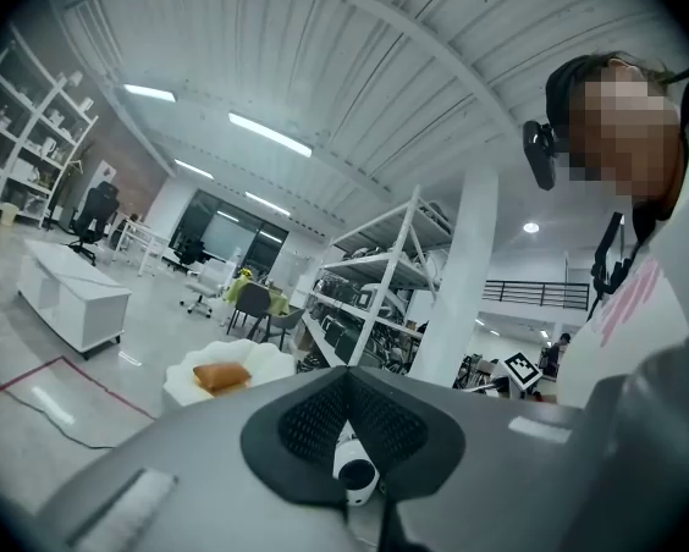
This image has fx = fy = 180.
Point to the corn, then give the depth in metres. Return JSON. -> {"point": null, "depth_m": null}
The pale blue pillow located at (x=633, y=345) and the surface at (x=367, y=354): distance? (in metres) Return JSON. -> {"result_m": null}
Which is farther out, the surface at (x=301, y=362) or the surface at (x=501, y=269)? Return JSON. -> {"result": "surface at (x=501, y=269)"}
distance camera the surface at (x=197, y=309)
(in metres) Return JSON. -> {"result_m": 2.38}
